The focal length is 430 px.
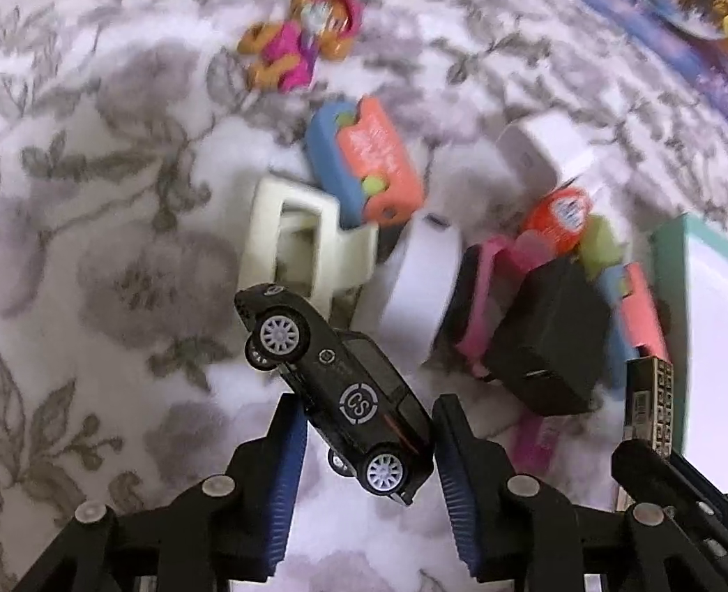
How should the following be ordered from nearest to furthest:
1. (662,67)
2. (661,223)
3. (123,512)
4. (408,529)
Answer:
(123,512), (408,529), (661,223), (662,67)

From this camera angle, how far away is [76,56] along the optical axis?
18.3cm

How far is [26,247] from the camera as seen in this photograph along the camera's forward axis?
0.149 metres

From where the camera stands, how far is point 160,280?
0.526 feet

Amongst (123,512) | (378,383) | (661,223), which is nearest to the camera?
(378,383)

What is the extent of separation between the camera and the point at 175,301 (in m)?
0.159

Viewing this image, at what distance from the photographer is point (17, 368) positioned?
13.4cm

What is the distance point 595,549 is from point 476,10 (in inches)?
13.37

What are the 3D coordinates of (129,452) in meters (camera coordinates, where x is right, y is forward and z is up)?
(-0.089, 0.137, -0.059)

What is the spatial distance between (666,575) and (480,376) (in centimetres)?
12.7

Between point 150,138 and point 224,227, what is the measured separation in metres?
0.064

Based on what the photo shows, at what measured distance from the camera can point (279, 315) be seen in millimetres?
101

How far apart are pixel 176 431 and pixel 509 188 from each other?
195mm

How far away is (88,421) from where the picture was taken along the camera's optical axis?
0.136 meters

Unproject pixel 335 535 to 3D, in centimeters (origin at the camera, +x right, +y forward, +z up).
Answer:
(-1.1, 14.5, -9.1)

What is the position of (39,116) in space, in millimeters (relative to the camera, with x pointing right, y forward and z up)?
(-176, 168, 97)

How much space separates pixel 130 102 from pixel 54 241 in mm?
83

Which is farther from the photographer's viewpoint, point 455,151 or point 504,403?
point 455,151

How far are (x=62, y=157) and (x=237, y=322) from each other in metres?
0.126

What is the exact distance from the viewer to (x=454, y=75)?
234 millimetres

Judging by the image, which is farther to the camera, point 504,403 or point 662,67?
point 662,67

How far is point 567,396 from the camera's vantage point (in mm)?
141

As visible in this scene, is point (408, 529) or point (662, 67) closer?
point (408, 529)
